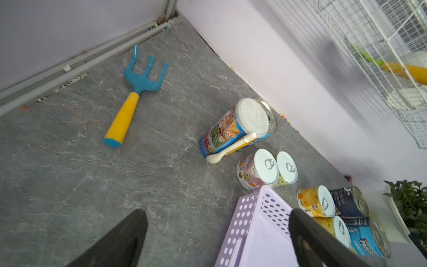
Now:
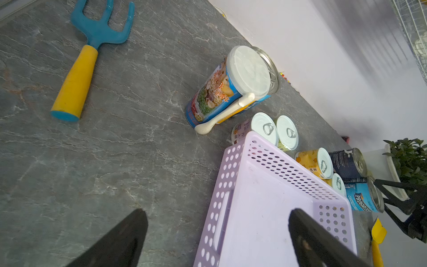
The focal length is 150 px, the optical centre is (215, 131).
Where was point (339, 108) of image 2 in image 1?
[338, 147]
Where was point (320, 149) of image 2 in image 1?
[320, 186]
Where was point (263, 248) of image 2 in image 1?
out of view
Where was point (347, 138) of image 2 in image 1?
[349, 178]
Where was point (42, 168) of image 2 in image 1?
[90, 182]
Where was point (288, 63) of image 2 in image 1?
[287, 106]
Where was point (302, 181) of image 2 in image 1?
hidden
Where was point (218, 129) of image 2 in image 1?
[225, 160]
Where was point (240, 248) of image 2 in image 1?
out of view
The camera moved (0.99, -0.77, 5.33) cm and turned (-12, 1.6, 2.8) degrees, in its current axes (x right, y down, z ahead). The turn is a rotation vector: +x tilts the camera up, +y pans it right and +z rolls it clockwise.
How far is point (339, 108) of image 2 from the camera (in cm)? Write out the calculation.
Same point in image 1: (338, 147)
Lens distortion: small
Corrected for the turn = (338, 147) rotated by (12, -1.6, -2.8) degrees = (331, 110)
Parallax in x = 331 - 339 = -8 px, too small to triangulate
Estimated depth ≈ 58.8 cm
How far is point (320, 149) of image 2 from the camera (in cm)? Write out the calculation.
Same point in image 1: (320, 186)
Lens distortion: small
Corrected for the turn = (320, 186) rotated by (12, -1.6, -2.8) degrees = (311, 147)
Parallax in x = 311 - 320 = -9 px, too small to triangulate
Estimated depth ≈ 39.5 cm
